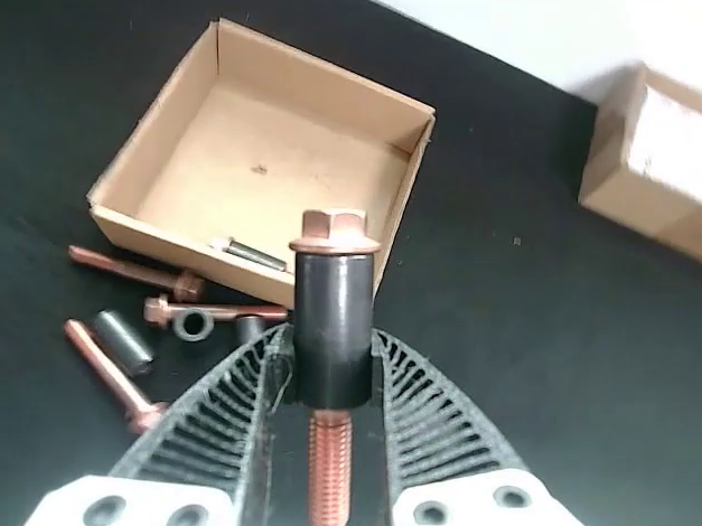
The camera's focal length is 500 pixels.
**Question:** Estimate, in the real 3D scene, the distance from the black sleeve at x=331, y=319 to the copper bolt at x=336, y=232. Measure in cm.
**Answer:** 2cm.

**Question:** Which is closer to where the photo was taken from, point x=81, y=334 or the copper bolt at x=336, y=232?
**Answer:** The copper bolt at x=336, y=232.

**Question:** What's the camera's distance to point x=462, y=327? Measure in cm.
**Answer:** 32cm.

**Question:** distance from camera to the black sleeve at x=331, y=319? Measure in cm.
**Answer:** 12cm.

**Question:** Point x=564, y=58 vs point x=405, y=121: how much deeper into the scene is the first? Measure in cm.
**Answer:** 7cm.

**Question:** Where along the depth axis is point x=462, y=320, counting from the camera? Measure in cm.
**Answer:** 32cm.

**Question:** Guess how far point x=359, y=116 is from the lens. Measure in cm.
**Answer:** 35cm.

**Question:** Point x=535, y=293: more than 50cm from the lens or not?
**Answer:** No.

